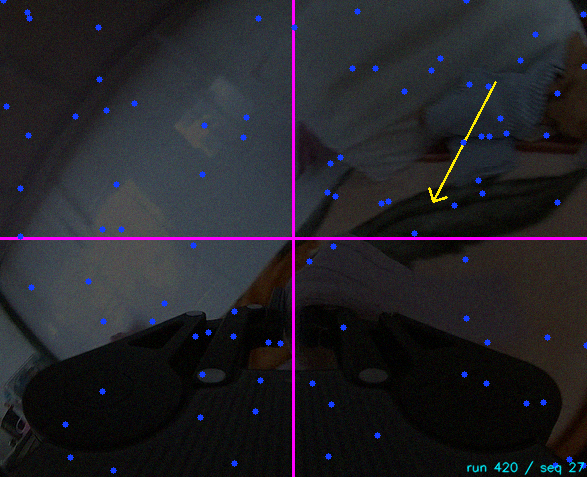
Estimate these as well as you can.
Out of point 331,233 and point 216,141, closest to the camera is point 331,233.
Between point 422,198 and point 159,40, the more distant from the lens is point 159,40.
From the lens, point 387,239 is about 0.402 meters away.
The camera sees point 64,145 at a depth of 0.706 meters.
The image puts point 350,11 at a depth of 0.344 meters.
